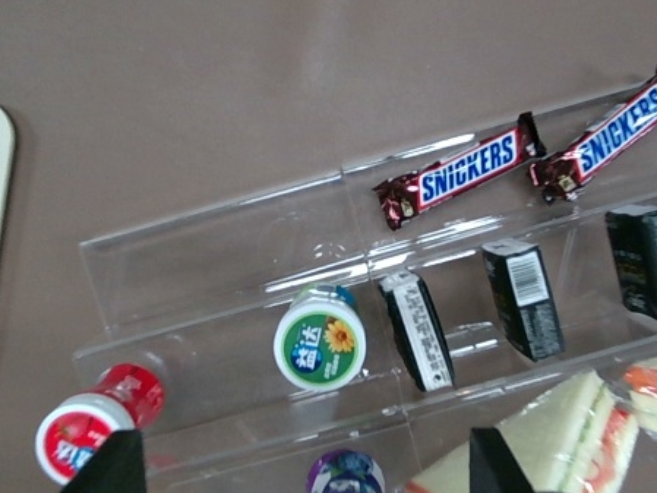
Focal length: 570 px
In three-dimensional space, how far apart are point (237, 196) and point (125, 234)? 0.106 m
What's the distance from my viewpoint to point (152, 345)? 0.508 m
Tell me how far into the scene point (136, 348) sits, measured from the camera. 0.509 m
